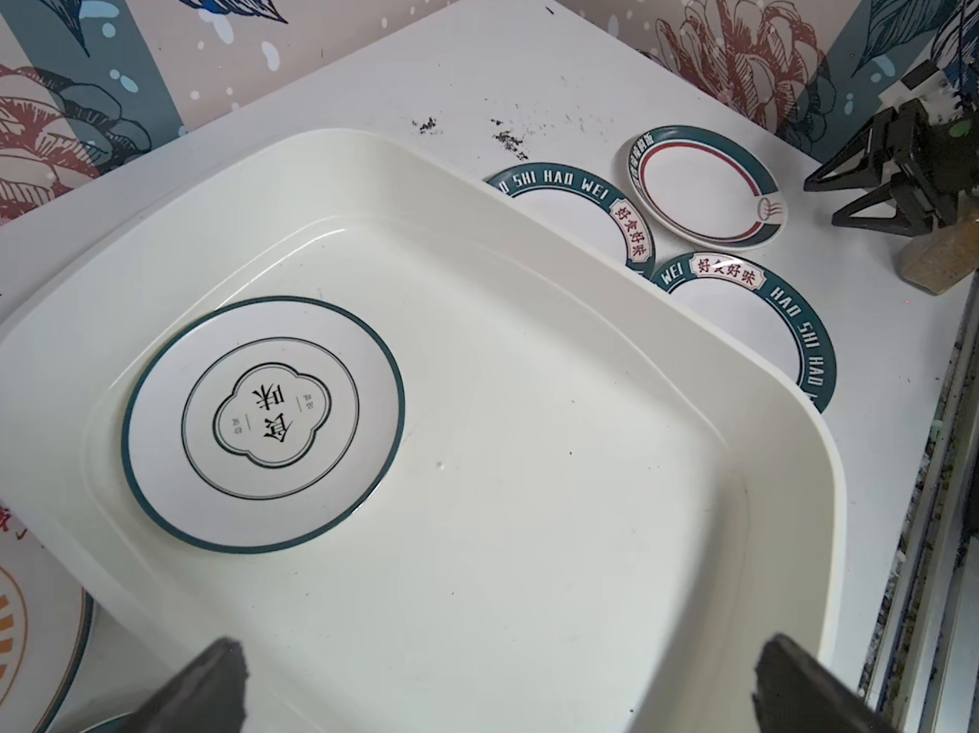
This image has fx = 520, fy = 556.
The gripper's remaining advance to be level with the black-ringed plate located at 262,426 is 9.8 inches.
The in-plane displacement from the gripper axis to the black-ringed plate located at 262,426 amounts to 6.4 inches to the left and 4.4 inches down.
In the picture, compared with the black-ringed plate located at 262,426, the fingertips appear lower.
